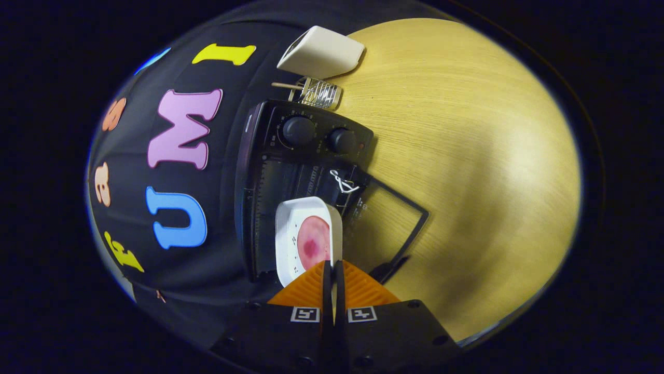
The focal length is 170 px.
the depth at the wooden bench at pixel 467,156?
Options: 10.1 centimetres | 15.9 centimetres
15.9 centimetres

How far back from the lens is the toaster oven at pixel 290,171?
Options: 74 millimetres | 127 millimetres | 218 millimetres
218 millimetres

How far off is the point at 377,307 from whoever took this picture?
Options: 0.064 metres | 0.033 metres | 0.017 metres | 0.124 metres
0.064 metres

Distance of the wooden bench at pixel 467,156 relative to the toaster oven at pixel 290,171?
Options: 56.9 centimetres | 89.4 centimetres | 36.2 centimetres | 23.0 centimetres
23.0 centimetres

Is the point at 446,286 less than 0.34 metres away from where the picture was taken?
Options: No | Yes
Yes

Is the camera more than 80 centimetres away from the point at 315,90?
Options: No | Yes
No

